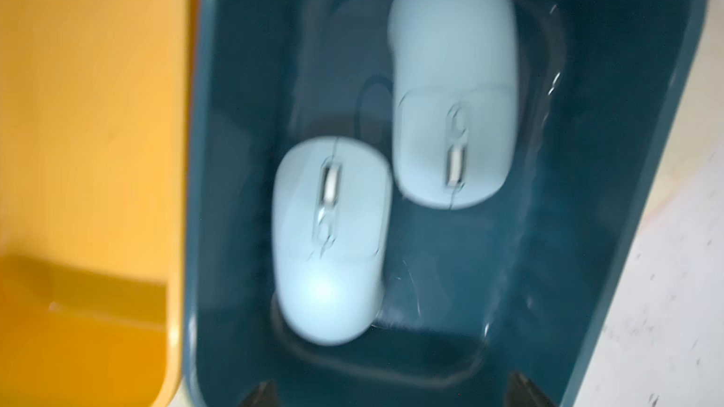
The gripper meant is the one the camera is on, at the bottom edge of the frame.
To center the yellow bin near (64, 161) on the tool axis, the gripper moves 18.8 cm left and 3.4 cm up.
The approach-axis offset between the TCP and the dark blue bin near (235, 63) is 6.7 cm.
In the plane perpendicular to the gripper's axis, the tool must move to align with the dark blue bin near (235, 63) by 5.9 cm left and 8.3 cm up.
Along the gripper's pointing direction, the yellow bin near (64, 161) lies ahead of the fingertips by 11.2 cm.
